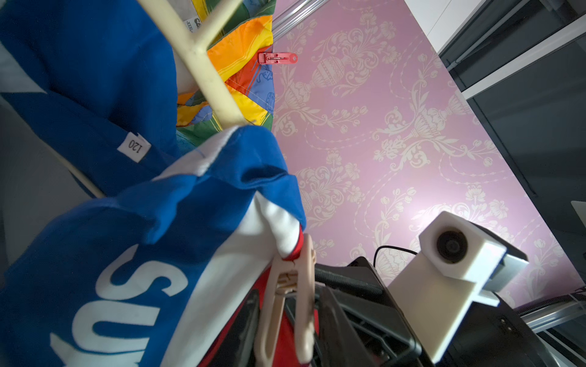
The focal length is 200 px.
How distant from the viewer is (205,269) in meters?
0.10

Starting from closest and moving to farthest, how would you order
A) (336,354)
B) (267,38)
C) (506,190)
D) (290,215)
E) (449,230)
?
(336,354) < (290,215) < (449,230) < (267,38) < (506,190)

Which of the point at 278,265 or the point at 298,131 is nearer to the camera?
the point at 278,265

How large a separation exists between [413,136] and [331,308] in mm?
638

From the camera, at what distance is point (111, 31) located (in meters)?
0.12

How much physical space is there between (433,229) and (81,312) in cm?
19.4

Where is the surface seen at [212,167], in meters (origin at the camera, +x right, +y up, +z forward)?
(-0.028, 0.004, 0.073)

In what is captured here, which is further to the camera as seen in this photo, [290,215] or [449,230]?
[449,230]

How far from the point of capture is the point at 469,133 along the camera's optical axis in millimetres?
567

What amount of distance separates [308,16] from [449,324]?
2.490 feet

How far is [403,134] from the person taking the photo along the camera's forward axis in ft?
1.96

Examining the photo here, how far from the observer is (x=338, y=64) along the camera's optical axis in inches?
24.70

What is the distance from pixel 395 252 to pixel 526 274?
0.32m

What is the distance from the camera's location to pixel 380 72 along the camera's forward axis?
60.5 centimetres

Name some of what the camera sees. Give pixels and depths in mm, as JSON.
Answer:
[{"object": "pale pink-beige clothespin", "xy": [287, 288], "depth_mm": 99}, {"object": "red clothespin", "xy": [276, 58], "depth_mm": 289}]

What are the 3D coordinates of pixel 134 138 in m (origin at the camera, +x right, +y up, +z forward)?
(-0.104, 0.026, 0.136)

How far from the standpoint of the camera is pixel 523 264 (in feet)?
0.39

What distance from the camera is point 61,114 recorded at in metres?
0.13
